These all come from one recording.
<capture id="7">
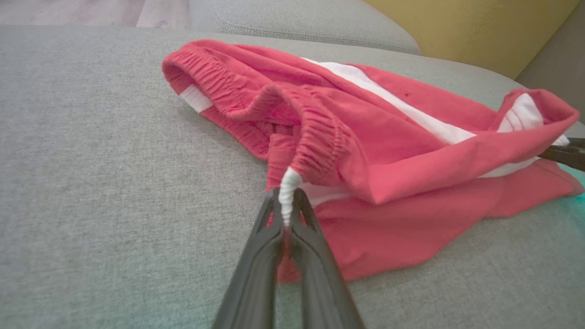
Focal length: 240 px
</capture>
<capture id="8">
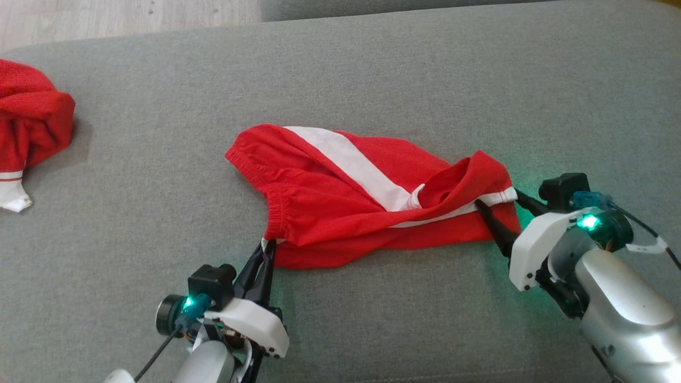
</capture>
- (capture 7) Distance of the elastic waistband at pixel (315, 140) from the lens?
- about 10 cm
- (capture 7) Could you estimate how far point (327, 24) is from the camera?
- about 55 cm
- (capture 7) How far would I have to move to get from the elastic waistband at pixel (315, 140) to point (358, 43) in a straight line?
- about 55 cm
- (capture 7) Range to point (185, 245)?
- about 11 cm
